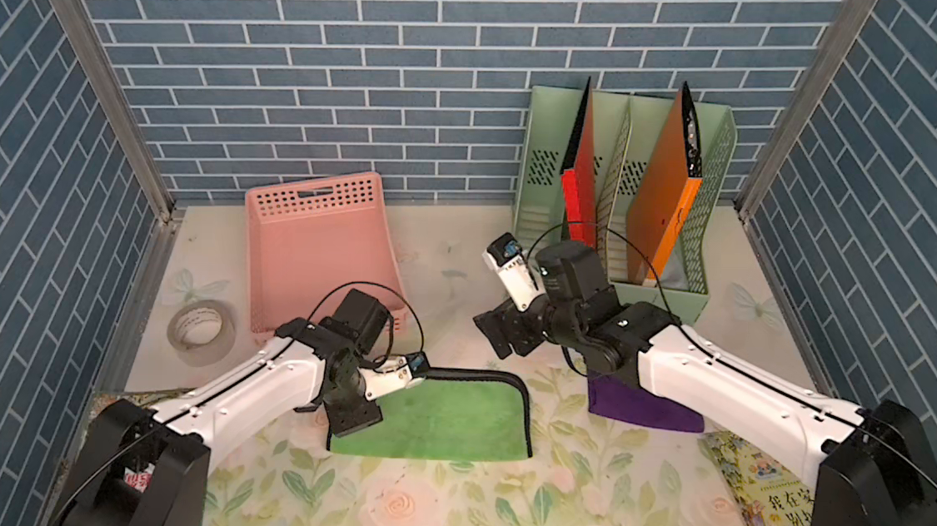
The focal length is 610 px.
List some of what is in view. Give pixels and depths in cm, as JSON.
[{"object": "clear packing tape roll", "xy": [202, 332], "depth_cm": 102.8}]
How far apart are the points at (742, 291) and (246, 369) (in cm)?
91.2
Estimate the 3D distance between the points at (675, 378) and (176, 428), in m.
0.43
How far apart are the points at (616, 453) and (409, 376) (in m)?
0.35
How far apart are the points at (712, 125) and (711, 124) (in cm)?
0.2
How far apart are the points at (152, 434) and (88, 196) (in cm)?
68.7
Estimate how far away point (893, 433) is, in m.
0.46
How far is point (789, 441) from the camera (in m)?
0.48
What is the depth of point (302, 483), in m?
0.88
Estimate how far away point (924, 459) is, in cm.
45.9
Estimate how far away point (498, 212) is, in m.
1.24
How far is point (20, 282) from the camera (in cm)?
83.8
